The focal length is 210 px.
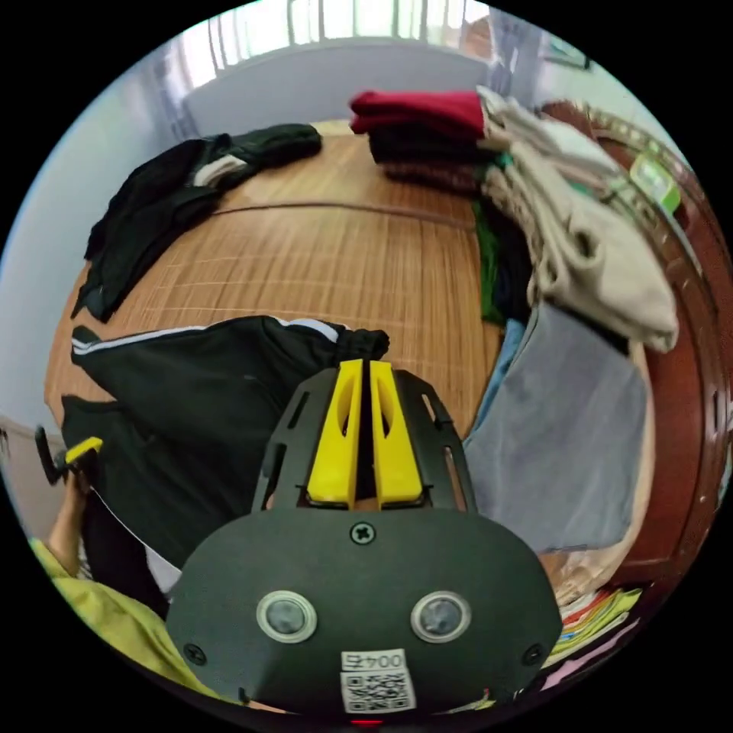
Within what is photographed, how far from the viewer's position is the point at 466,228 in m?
0.394

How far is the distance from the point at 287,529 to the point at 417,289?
0.361 metres

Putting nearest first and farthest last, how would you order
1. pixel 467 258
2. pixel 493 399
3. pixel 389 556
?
pixel 389 556 → pixel 493 399 → pixel 467 258

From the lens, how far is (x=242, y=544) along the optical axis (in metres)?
0.038

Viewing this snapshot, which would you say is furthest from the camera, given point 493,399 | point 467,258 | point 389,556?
point 467,258

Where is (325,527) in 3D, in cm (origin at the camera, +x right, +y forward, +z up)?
(-1.0, 4.4, -3.9)

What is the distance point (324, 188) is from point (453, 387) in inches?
21.55

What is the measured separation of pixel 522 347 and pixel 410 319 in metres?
0.170

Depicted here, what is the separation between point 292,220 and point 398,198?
25.5cm

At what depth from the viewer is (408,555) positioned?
0.127 ft

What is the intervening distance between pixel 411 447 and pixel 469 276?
0.394 m

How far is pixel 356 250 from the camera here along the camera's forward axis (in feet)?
1.167

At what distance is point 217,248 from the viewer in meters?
0.350

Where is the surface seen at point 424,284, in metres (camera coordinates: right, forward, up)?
(0.101, 0.343, 0.148)

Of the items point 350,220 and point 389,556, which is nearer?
point 389,556

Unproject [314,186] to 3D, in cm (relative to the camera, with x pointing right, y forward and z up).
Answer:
(-12.9, 41.4, 46.8)

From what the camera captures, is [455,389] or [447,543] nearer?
[447,543]

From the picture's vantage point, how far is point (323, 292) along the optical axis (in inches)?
12.94

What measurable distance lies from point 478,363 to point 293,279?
33.7cm

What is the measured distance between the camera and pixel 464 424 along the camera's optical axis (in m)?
0.285

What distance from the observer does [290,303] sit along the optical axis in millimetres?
321

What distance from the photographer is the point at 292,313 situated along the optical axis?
12.47 inches

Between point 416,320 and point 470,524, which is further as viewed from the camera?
point 416,320
